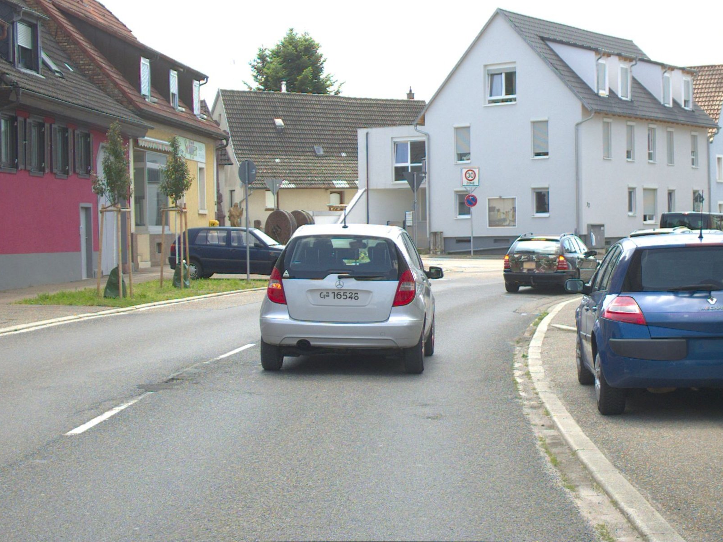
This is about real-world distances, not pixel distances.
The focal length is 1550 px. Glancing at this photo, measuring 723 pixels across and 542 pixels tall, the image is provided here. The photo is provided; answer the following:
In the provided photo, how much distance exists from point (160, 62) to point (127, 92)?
3201 millimetres

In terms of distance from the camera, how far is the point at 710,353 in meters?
11.9

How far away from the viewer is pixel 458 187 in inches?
2911

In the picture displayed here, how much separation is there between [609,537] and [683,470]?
75.8 inches

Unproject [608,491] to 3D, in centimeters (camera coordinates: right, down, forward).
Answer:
(148, 131, 923)

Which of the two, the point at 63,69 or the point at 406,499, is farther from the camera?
the point at 63,69

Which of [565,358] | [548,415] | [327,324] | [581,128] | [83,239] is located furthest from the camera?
[581,128]

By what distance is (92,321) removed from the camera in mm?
24552

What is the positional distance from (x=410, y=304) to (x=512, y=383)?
4.35 feet

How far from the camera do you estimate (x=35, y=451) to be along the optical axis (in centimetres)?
1054

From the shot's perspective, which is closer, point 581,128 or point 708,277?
point 708,277

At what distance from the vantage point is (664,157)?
2985 inches

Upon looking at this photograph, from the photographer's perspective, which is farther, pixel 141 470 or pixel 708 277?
pixel 708 277

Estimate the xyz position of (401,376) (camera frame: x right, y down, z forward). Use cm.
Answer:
(41, 109, 1602)

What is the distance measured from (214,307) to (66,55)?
1741cm

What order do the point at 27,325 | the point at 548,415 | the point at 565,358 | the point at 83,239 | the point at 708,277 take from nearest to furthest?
the point at 708,277 < the point at 548,415 < the point at 565,358 < the point at 27,325 < the point at 83,239

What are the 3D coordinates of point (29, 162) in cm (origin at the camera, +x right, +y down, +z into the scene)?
(-765, -247, 3567)

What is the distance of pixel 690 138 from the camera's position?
78.3 metres

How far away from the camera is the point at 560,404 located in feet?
45.1

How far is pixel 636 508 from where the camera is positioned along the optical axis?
8.55 metres

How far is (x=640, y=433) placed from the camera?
11.5m

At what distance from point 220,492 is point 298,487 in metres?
0.48

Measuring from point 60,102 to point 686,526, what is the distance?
29935mm
